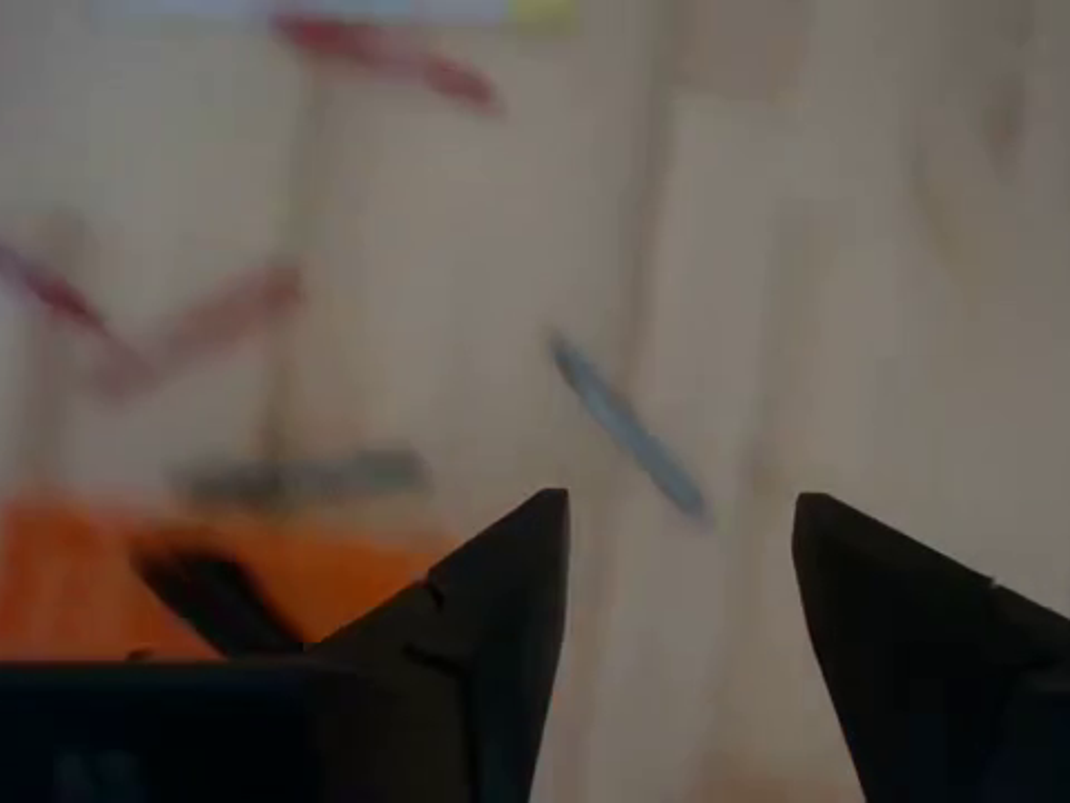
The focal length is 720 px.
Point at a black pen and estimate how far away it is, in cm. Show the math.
Position in the image: (212, 598)
Edges: (194, 627), (249, 572)
Size in the image = √((249 - 194)² + (627 - 572)²) = 78 px
Real size ≈ 2.8 cm
Distance = focal length × real size / size in the image = 720 × 2.8 / 78 = 25.8 cm
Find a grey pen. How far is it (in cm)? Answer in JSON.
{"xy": [629, 424], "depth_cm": 28.1}
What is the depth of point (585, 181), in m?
0.28
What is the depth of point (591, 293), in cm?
27.8
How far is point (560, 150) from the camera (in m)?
0.28
